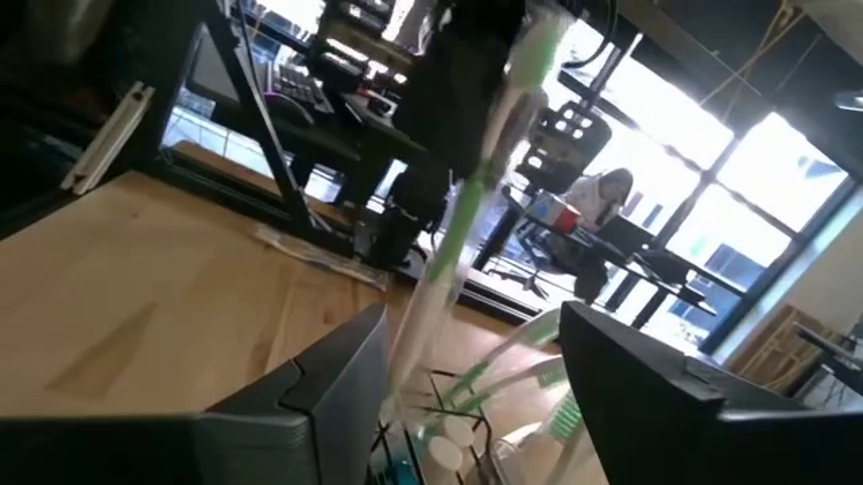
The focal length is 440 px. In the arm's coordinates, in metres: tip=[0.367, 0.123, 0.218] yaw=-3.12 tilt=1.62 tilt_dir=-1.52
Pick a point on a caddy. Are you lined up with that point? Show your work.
Caddy: at (445, 403)
Where the gripper would land if lowered vertically: below the image
Error right in the image ≈ 0.056 m
Error up in the image ≈ 0.154 m
Image right, in the arm's axes = (cos(yaw), sin(yaw)) = (cos(-3.12), sin(-3.12)) = (-1.000, -0.022)
Image up, in the arm's axes = (-sin(yaw), cos(yaw)) = (0.022, -1.000)
Move = error right · image right + error up · image up = 0.056 · (-1.000, -0.022) + 0.154 · (0.022, -1.000) = (-0.053, -0.155) m
Target = tip + move = (0.367, 0.123) + (-0.053, -0.155) = (0.314, -0.032) m
Distance to move = √((-0.053)² + (-0.155)²) = 0.164 m
Lined up (within 0.02 m)? 0.164 ≥ 0.02, so no
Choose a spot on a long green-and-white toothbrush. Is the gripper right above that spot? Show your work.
Long green-and-white toothbrush: at (459, 229)
Where the gripper would land if lowered vertically: below the image
Error right in the image ≈ -0.002 m
Error up in the image ≈ 0.084 m
Image right, in the arm's axes = (cos(yaw), sin(yaw)) = (cos(-3.12), sin(-3.12)) = (-1.000, -0.022)
Image up, in the arm's axes = (-sin(yaw), cos(yaw)) = (0.022, -1.000)
Move = error right · image right + error up · image up = -0.002 · (-1.000, -0.022) + 0.084 · (0.022, -1.000) = (0.004, -0.084) m
Target = tip + move = (0.367, 0.123) + (0.004, -0.084) = (0.371, 0.039) m
Distance to move = √(0.004² + (-0.084)²) = 0.084 m
Lined up (within 0.02 m)? 0.084 ≥ 0.02, so no
